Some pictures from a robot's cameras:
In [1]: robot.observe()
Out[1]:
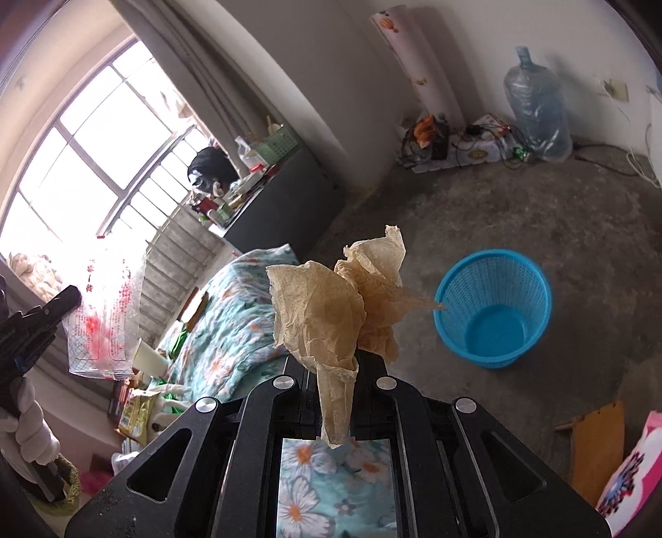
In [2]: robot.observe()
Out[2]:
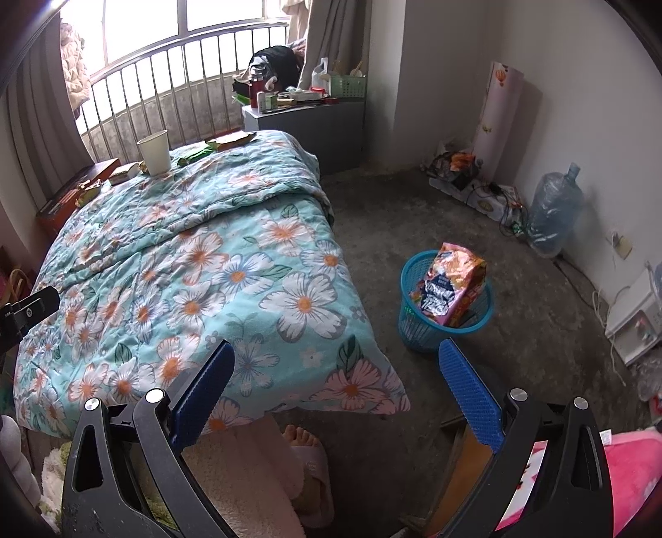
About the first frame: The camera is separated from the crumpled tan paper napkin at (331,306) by 0.088 m.
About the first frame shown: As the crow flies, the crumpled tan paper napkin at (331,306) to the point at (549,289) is 0.482 m.
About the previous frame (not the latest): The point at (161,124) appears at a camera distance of 1.642 m.
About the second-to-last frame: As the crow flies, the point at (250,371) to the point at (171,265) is 2.250 m.
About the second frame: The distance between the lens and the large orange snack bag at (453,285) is 0.553 m.
